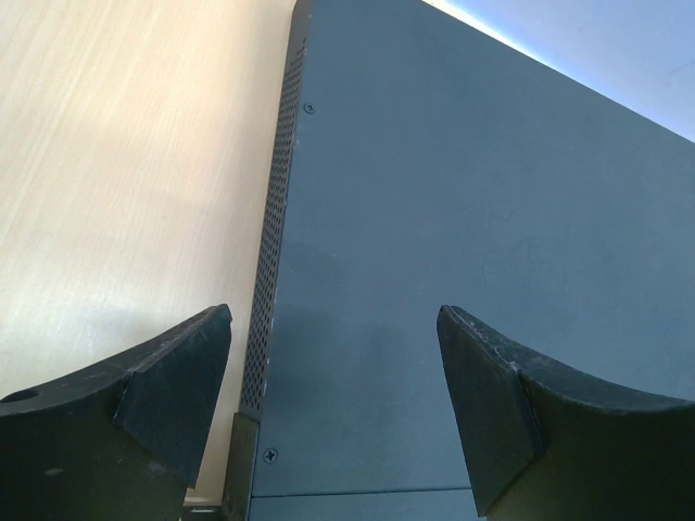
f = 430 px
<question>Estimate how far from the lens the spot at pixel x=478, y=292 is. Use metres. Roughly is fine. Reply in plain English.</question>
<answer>It's roughly 0.23 m from the lens.</answer>
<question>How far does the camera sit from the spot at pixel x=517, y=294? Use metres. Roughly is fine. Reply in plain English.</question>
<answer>The spot at pixel x=517, y=294 sits about 0.24 m away.</answer>
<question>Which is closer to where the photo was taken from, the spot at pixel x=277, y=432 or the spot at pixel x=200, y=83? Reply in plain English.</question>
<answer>The spot at pixel x=277, y=432 is nearer.</answer>
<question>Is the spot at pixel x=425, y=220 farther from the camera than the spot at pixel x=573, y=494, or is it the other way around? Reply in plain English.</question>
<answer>I think the spot at pixel x=425, y=220.</answer>
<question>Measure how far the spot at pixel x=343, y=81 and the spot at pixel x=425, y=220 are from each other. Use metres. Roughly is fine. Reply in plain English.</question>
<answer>~0.08 m</answer>
